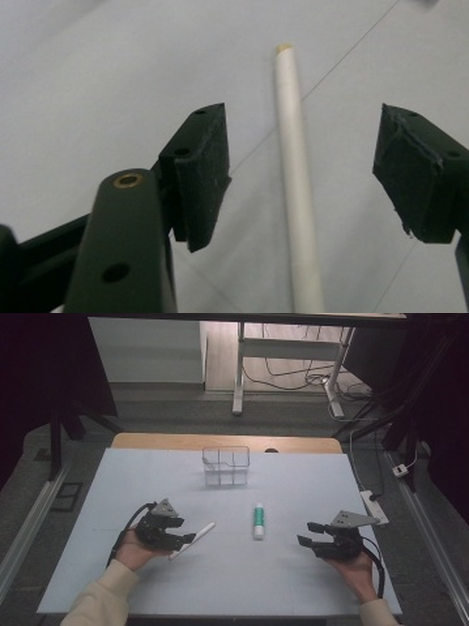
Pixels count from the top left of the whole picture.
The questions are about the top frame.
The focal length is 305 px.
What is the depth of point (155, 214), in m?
0.065
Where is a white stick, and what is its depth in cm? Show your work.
Position in the image: (295, 178)
Opposite edges: (284, 186), (309, 183)
Span in pixels = sqrt((309 - 284)^2 + (186 - 183)^2) = 25 px
Real span: about 1.2 cm
Distance = focal length * real span / span in pixels = 305 * 1.2 / 25 = 14.6 cm
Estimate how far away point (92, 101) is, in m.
0.160
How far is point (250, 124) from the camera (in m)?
0.163
